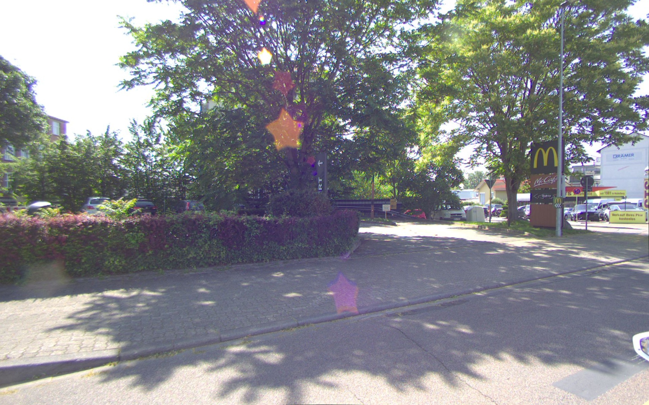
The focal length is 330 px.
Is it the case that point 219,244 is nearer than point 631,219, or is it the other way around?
point 219,244

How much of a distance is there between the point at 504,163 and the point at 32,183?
34.5 m

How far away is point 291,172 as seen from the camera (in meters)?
12.5

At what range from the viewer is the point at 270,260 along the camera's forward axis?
7826mm

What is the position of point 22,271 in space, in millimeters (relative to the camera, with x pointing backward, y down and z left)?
(-5497, 1057, 5022)

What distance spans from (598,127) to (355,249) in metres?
19.5

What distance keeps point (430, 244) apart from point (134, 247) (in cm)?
849

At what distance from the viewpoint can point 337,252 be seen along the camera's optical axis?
892 centimetres

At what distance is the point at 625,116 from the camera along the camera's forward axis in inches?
620

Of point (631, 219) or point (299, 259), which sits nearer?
point (299, 259)

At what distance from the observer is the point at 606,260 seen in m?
9.61

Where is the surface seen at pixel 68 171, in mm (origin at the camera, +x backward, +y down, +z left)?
(-27032, -2599, 21029)

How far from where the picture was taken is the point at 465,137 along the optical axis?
1886 cm

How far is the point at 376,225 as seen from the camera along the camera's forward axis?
2007 cm

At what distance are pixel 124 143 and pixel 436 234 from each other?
24.1 meters

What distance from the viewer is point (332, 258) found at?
27.9ft

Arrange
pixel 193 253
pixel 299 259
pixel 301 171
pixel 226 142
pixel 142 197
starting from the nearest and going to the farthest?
pixel 193 253, pixel 299 259, pixel 226 142, pixel 301 171, pixel 142 197

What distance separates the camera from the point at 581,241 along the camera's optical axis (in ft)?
41.6

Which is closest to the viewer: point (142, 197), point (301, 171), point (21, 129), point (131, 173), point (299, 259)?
point (299, 259)

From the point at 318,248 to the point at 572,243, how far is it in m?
9.99

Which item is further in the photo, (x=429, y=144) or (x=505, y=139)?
(x=429, y=144)

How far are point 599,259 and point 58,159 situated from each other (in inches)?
1285

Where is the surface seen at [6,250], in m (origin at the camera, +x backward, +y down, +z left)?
(-5.38, 0.71, 5.18)
